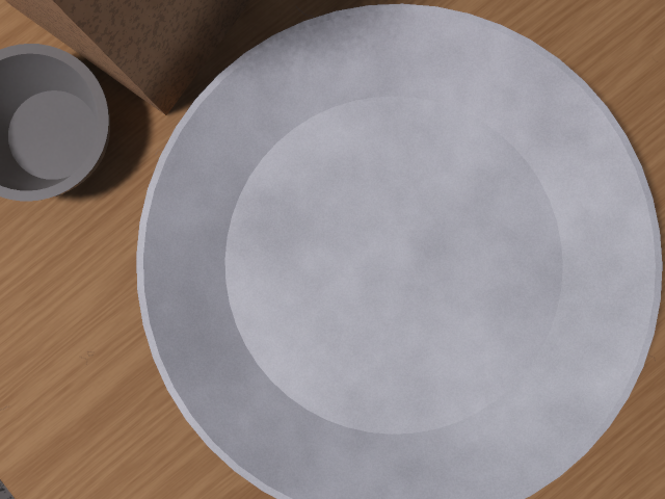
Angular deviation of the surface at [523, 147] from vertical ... 54°
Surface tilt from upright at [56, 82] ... 24°
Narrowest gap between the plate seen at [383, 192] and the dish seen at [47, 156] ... 1.1 inches
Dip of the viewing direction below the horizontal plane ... 87°
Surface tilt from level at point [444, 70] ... 37°
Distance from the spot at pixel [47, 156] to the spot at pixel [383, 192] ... 6.8 inches
